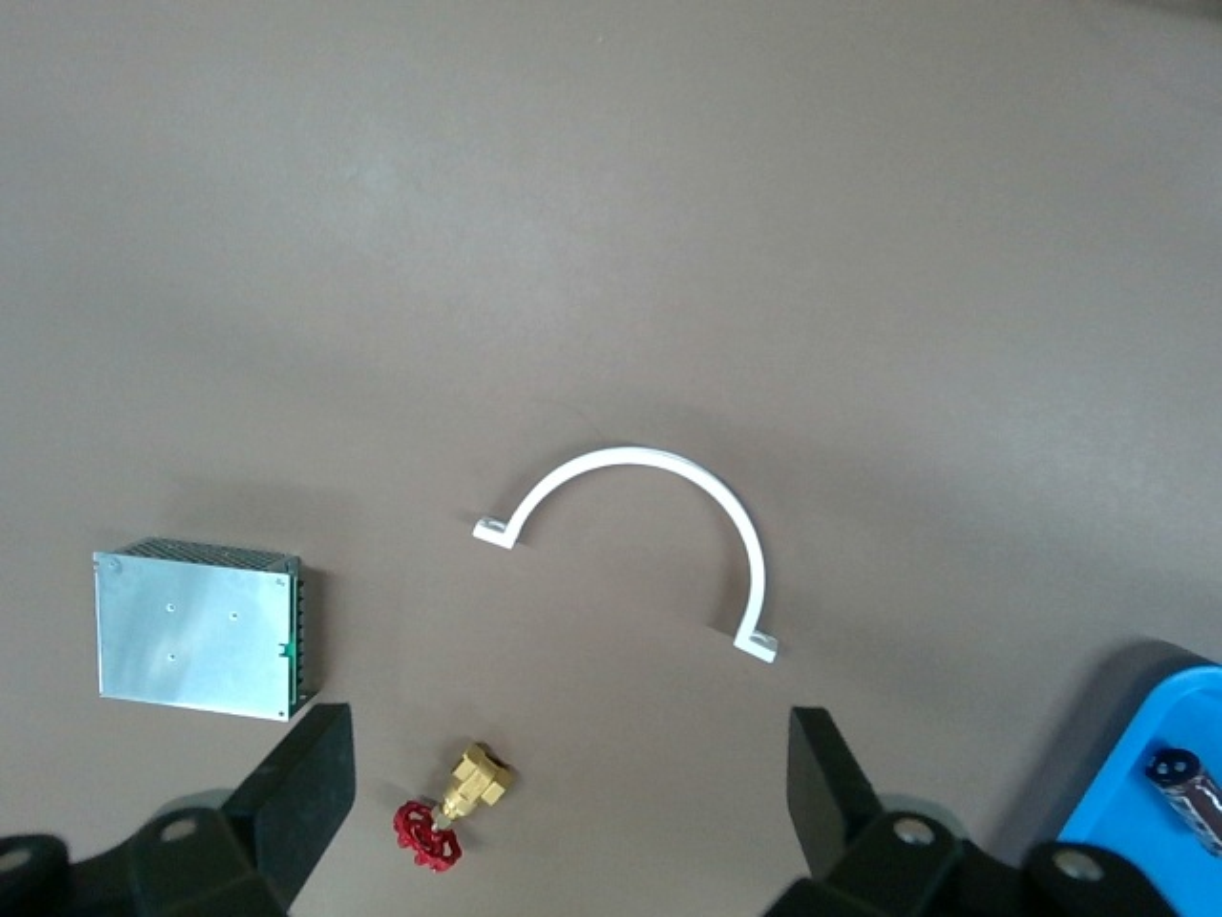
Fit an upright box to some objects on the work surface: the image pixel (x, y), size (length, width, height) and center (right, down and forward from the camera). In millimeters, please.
brass valve: [480, 776]; [54, 35, 25]; [-95, 218, 488] mm

